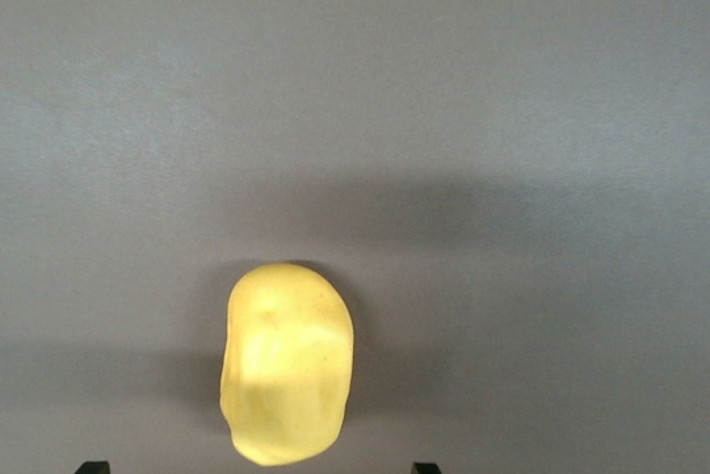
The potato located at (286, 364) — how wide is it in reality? About 5.6 cm.
